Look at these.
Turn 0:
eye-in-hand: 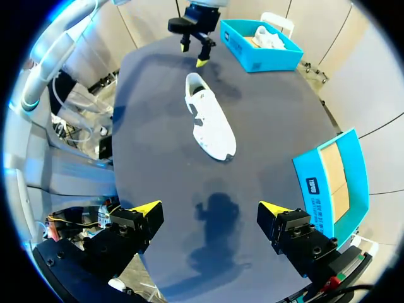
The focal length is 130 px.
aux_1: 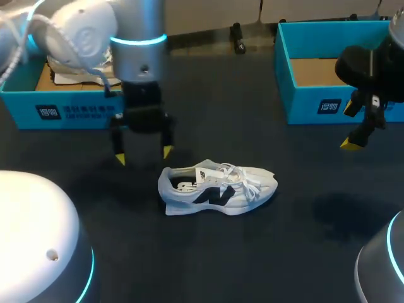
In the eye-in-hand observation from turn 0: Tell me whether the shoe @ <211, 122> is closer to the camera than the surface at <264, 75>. yes
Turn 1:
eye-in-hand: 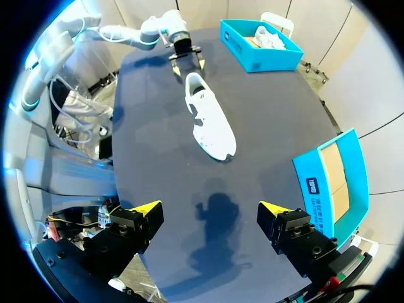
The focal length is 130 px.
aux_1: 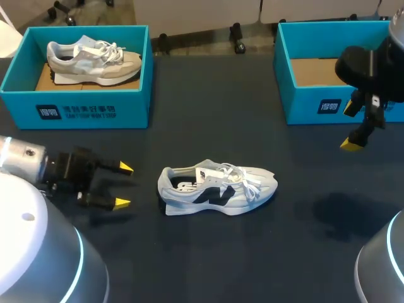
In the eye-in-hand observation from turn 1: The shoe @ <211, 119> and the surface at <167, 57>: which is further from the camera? the surface at <167, 57>
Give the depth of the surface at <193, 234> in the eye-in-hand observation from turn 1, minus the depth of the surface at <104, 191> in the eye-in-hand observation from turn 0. -26.6 cm
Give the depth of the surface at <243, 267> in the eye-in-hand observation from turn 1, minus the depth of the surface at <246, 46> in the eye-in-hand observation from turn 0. -6.1 cm
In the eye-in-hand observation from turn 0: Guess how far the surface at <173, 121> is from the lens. 45.0 cm
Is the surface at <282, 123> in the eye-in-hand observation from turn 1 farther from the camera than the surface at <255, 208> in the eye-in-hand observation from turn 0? yes
